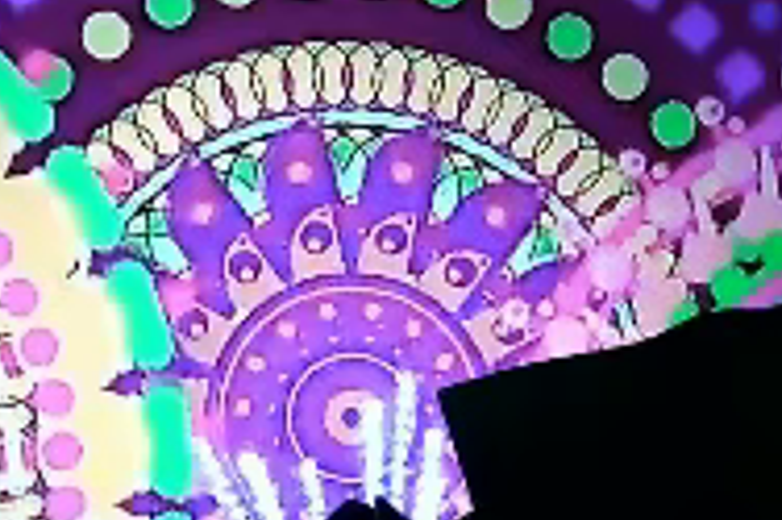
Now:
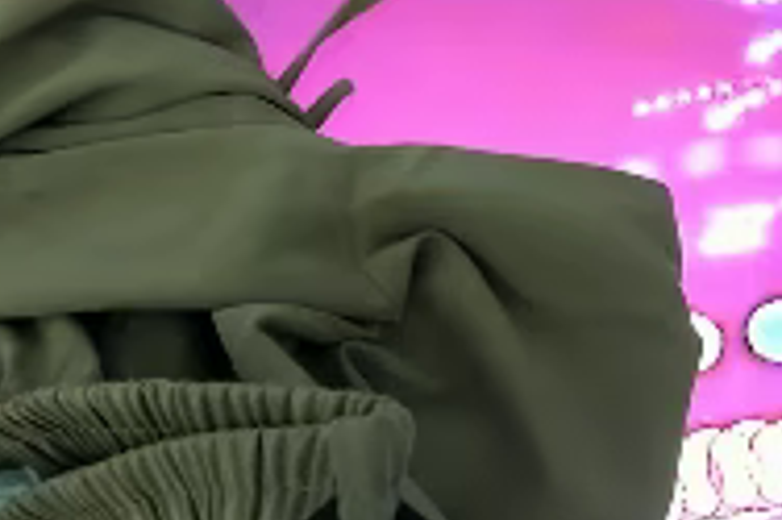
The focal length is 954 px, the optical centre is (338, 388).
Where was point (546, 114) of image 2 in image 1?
out of view
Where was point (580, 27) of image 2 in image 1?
out of view
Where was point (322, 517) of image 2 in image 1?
on the gripper
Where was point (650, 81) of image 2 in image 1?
out of view
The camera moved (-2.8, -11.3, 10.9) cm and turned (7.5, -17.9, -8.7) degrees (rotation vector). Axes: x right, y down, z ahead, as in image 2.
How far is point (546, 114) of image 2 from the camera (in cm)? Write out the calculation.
Same point in image 1: out of view, so can't triangulate
Depth ≈ 40.2 cm
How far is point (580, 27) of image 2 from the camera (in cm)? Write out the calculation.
Same point in image 1: out of view, so can't triangulate
Depth ≈ 40.3 cm
